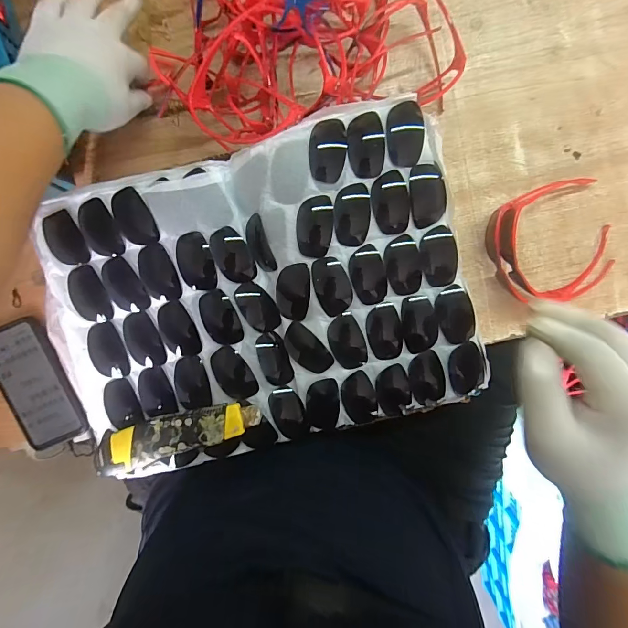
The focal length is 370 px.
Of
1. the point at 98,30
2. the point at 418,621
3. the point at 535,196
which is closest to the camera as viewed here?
the point at 418,621

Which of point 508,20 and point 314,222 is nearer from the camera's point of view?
point 314,222

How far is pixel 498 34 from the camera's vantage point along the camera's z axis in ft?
1.379

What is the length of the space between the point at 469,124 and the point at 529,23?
12.8cm

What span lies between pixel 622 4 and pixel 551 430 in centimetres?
50.2

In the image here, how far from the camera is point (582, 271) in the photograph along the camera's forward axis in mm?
459

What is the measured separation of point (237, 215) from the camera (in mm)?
349

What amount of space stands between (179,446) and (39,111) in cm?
30.0

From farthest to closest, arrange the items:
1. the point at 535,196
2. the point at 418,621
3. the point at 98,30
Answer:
the point at 535,196 → the point at 98,30 → the point at 418,621

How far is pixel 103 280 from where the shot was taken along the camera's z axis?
351 mm

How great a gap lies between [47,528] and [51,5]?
0.903 m

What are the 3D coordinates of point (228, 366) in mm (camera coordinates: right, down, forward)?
(-90, 53, 394)

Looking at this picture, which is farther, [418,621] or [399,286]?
[399,286]

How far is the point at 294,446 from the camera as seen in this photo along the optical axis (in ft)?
1.271

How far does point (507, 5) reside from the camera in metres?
0.415

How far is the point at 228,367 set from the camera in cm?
39.4

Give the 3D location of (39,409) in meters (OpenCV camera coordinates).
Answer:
(-0.353, 0.122, 0.479)

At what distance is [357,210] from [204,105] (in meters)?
0.197

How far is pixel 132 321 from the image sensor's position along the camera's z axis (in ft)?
1.207

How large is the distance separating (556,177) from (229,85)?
1.299ft

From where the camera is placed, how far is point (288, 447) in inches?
15.22

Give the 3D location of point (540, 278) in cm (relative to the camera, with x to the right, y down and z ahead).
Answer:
(28.1, -4.6, 47.2)

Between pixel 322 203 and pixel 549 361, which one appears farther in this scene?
pixel 322 203
